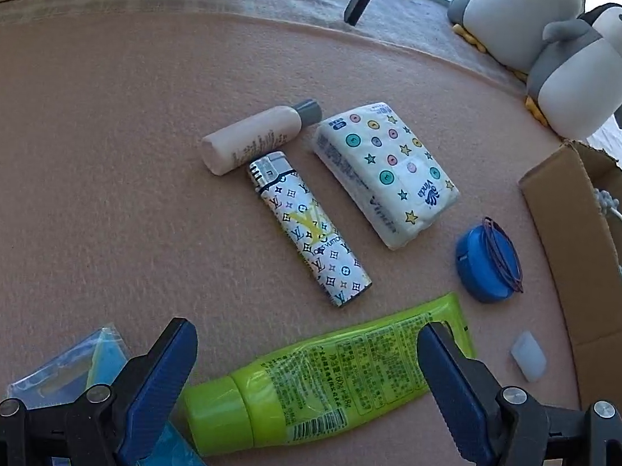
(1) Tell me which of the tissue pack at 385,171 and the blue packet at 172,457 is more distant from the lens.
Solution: The tissue pack.
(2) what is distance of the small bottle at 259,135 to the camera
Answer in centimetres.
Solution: About 16.3 cm.
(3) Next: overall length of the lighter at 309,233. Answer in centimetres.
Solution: About 8.1 cm.
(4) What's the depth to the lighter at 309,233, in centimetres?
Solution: About 15.9 cm.
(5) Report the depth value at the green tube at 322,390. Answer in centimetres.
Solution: About 12.7 cm.
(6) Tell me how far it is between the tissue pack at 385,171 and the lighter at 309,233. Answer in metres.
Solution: About 0.049 m.
